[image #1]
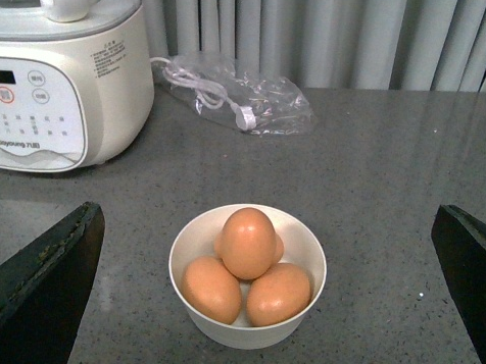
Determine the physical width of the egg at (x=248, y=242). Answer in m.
about 0.048m
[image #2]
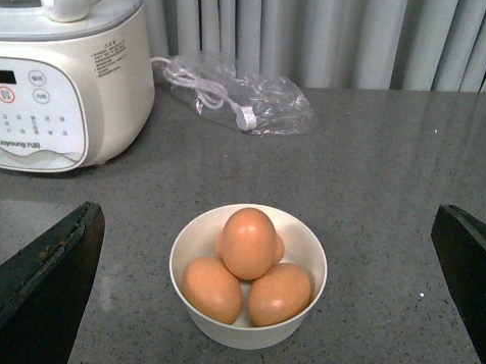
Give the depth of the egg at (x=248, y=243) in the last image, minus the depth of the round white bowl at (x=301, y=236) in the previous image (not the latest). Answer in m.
-0.045m
